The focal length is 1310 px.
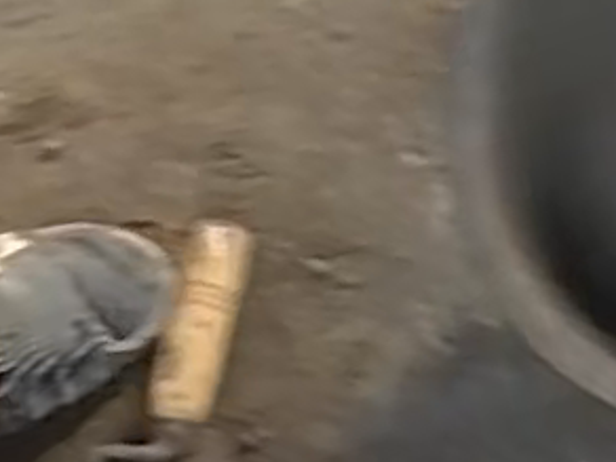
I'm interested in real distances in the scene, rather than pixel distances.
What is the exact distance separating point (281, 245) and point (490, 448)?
184mm

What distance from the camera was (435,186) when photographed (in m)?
0.81

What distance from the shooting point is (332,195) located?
2.702ft

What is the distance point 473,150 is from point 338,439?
0.793ft

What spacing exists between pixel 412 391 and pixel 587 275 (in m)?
0.12

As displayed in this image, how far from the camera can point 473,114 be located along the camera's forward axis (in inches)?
21.53

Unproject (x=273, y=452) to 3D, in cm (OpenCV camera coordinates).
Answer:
(-1.9, 12.3, 72.1)

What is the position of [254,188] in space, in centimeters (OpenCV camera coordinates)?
(-3.4, -2.6, 83.3)

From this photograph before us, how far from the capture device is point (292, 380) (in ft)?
2.45

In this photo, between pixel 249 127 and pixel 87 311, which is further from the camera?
pixel 249 127

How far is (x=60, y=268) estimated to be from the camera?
2.485 feet

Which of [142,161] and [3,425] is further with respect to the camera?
[142,161]

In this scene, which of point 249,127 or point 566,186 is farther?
point 249,127

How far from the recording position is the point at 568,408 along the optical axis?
28.31 inches

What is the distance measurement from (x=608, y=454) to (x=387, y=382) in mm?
131

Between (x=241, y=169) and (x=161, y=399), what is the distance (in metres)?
0.19

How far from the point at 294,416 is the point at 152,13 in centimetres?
32.7

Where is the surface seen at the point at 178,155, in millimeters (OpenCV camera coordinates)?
(-83, -49, 852)

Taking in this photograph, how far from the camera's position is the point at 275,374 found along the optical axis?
0.75 meters

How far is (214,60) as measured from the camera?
0.89 metres

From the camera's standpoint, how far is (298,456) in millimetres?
719
